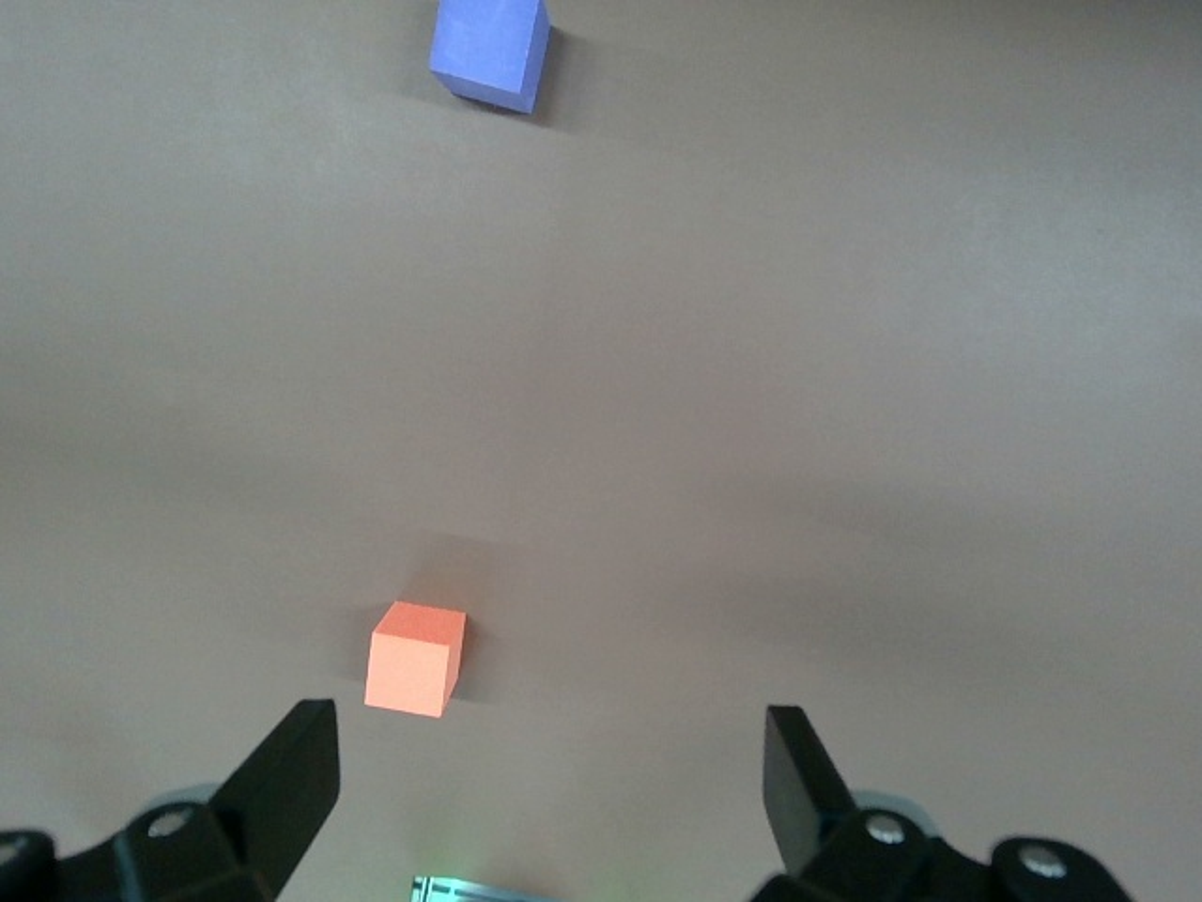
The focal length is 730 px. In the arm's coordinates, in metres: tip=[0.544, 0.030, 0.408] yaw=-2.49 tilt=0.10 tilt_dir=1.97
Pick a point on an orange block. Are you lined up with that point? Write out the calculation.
Orange block: pixel (416, 639)
Where the gripper would land: (599, 417)
Gap right in the image ~ -0.142 m
Gap up in the image ~ -0.162 m
Image right, in the arm's axes = (cos(yaw), sin(yaw)) = (cos(-2.49), sin(-2.49)) = (-0.795, -0.606)
Image up, in the arm's axes = (-sin(yaw), cos(yaw)) = (0.606, -0.795)
Move = gap right * image right + gap up * image up = -0.142 * (-0.795, -0.606) + (-0.162) * (0.606, -0.795) = (0.015, 0.215) m
Target = tip + move = (0.544, 0.030) + (0.015, 0.215) = (0.559, 0.245) m
Distance to move = sqrt(0.015**2 + 0.215**2) = 0.216 m
Lined up (within 0.02 m)? 0.216 >= 0.02, so no
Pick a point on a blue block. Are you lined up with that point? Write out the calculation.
Blue block: pixel (491, 42)
Where the gripper would land: (599, 417)
Gap right in the image ~ -0.062 m
Gap up in the image ~ 0.249 m
Image right, in the arm's axes = (cos(yaw), sin(yaw)) = (cos(-2.49), sin(-2.49)) = (-0.795, -0.606)
Image up, in the arm's axes = (-sin(yaw), cos(yaw)) = (0.606, -0.795)
Move = gap right * image right + gap up * image up = -0.062 * (-0.795, -0.606) + 0.249 * (0.606, -0.795) = (0.200, -0.160) m
Target = tip + move = (0.544, 0.030) + (0.200, -0.160) = (0.744, -0.130) m
Distance to move = sqrt(0.200**2 + (-0.160)**2) = 0.256 m
Lined up (within 0.02 m)? 0.256 >= 0.02, so no
